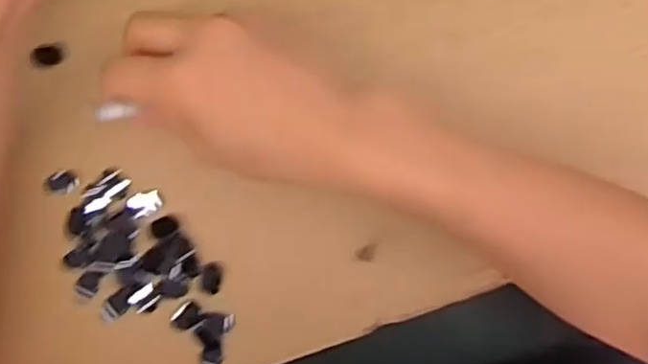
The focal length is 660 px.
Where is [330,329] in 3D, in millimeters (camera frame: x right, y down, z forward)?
(2, 88, 406)

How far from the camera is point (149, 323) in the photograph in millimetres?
398

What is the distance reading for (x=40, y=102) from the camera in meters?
0.380

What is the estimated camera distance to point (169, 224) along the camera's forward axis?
39.5cm

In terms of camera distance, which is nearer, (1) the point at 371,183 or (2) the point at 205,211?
(1) the point at 371,183

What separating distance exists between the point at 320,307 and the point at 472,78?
0.163 meters

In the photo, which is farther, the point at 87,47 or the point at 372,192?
the point at 87,47

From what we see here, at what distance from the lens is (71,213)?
0.389 m

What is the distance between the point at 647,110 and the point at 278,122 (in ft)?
0.743

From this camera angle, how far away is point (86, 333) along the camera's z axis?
1.303 feet

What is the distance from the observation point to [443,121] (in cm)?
40.1

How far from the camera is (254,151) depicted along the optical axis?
0.321 metres

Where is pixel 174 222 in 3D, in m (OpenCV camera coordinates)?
(-0.091, 0.024, 0.395)

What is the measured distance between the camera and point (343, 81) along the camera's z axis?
33.0cm

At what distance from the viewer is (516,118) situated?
40.3 centimetres

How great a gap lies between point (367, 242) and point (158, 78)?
167mm

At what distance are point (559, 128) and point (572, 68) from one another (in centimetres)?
3.6

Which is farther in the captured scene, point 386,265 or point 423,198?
point 386,265

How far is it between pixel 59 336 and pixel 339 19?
0.255 metres

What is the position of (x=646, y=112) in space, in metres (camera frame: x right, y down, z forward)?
(0.185, -0.041, 0.407)

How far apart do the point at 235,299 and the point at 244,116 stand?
136 mm
